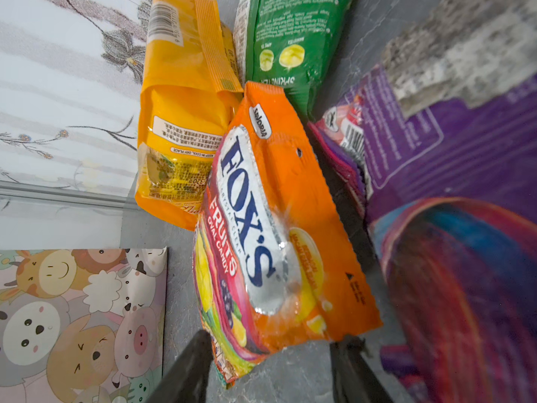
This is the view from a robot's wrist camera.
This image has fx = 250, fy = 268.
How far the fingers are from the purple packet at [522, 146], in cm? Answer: Around 9.1 cm to the purple packet at [522, 146].
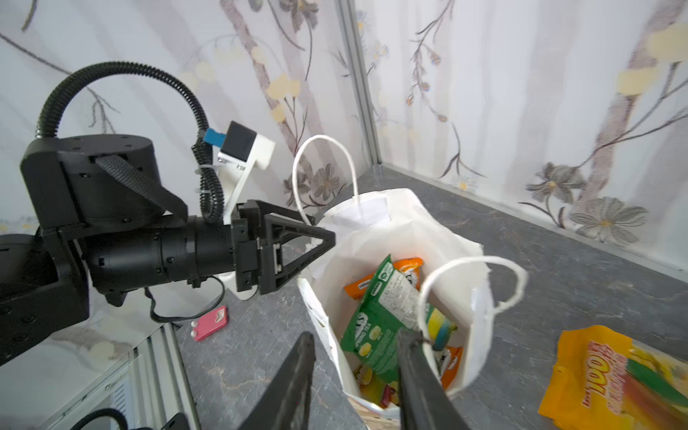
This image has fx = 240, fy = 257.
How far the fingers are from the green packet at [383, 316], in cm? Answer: Around 26.5 cm to the green packet at [383, 316].
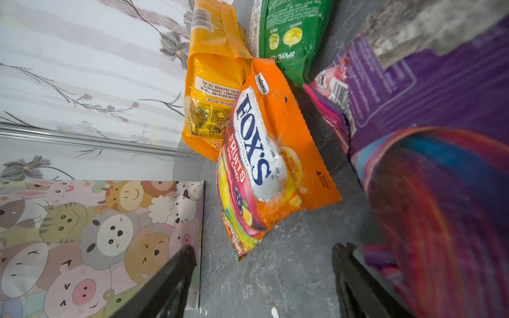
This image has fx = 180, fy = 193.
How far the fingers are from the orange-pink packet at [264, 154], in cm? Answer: Around 5.2 cm to the orange-pink packet at [264, 154].
